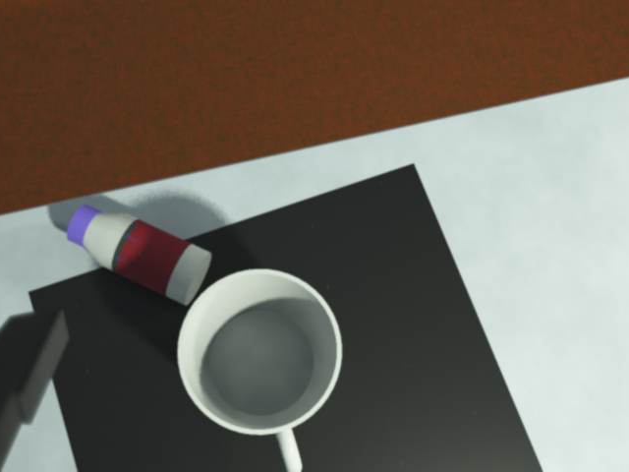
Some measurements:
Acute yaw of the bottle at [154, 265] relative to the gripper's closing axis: 25°
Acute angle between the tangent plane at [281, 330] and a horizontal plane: 0°
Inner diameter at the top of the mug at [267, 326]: 9.3 cm
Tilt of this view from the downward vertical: 15°
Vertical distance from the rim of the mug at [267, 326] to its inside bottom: 10.2 cm
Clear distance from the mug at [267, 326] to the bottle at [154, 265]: 2.6 cm
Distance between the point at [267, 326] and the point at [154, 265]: 9.7 cm
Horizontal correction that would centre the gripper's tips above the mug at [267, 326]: 3.2 cm
